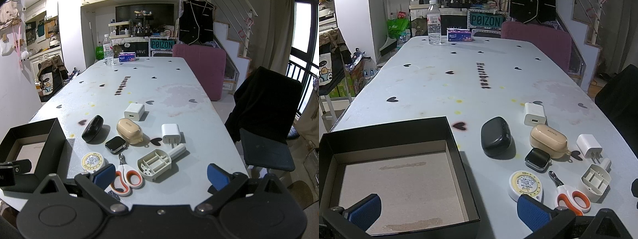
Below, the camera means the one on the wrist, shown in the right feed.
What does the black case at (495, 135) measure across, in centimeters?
I'd estimate 5.3 cm.
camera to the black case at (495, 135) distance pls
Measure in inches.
I'd estimate 12.8 in.
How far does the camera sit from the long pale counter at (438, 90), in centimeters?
Roughly 52.1 cm from the viewpoint.
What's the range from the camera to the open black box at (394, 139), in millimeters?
Maybe 312 mm.
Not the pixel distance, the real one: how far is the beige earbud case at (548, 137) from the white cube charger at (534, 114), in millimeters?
It comes to 85 mm.
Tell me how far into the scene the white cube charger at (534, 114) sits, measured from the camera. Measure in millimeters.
About 389 mm.
